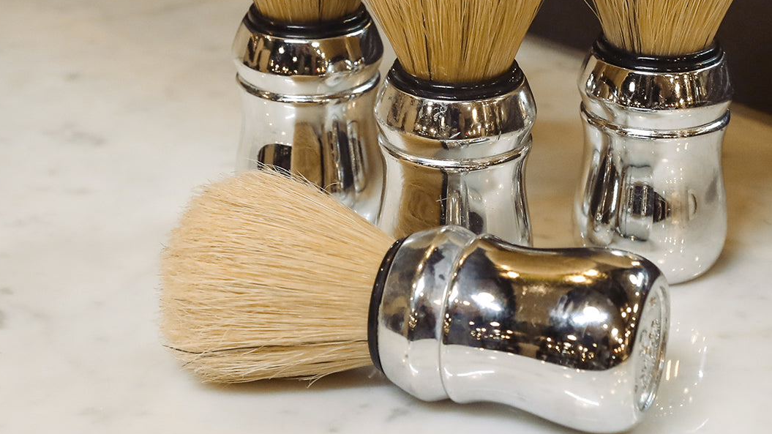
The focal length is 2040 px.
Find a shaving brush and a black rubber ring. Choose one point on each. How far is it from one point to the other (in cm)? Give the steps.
Shaving brush: at (411, 305), depth ≈ 44.2 cm
Black rubber ring: at (456, 86), depth ≈ 47.1 cm
Gap across the image ≈ 4.8 cm
Depth gap = 47.1 − 44.2 = 2.9 cm
Distance = √(gap across the image² + depth gap²) = √(4.8² + 2.9²) = 5.6 cm
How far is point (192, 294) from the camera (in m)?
0.456
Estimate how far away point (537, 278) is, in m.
0.441
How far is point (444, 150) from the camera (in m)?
0.471
